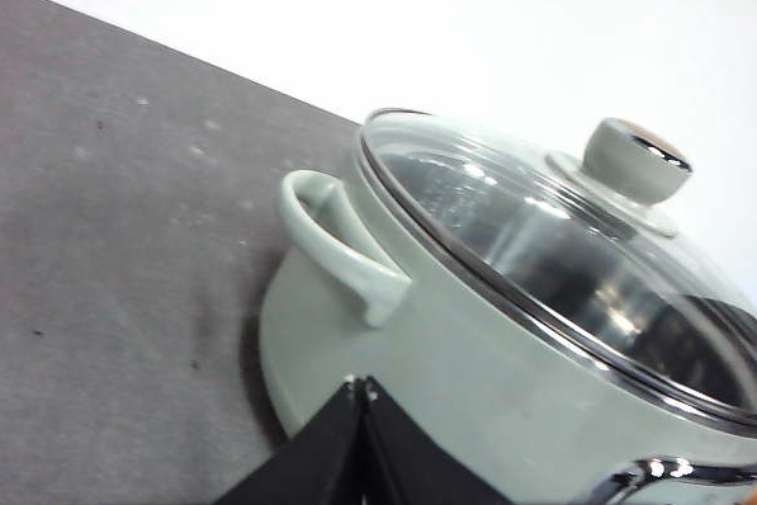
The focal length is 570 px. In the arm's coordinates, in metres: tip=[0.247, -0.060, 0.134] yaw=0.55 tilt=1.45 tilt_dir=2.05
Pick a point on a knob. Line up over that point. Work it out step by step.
Knob: at (625, 157)
Where the gripper would land: below the image
Error right in the image ≈ 0.098 m
Error up in the image ≈ 0.142 m
Image right, in the arm's axes = (cos(yaw), sin(yaw)) = (cos(0.55), sin(0.55)) = (0.853, 0.523)
Image up, in the arm's axes = (-sin(yaw), cos(yaw)) = (-0.523, 0.853)
Move = error right × image right + error up × image up = 0.098 × (0.853, 0.523) + 0.142 × (-0.523, 0.853) = (0.009, 0.172) m
New position = tip + move = (0.247, -0.060) + (0.009, 0.172) = (0.256, 0.112) m
Length of the move = √(0.009² + 0.172²) = 0.172 m
Lined up before the move (within 0.02 m)? 0.172 ≥ 0.02, so no
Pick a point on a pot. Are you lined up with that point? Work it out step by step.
Pot: at (510, 282)
Where the gripper would land: below the image
Error right in the image ≈ 0.046 m
Error up in the image ≈ 0.062 m
Image right, in the arm's axes = (cos(yaw), sin(yaw)) = (cos(0.55), sin(0.55)) = (0.853, 0.523)
Image up, in the arm's axes = (-sin(yaw), cos(yaw)) = (-0.523, 0.853)
Move = error right × image right + error up × image up = 0.046 × (0.853, 0.523) + 0.062 × (-0.523, 0.853) = (0.007, 0.077) m
New position = tip + move = (0.247, -0.060) + (0.007, 0.077) = (0.254, 0.017) m
Length of the move = √(0.007² + 0.077²) = 0.077 m
Lined up (within 0.02 m)? 0.077 ≥ 0.02, so no
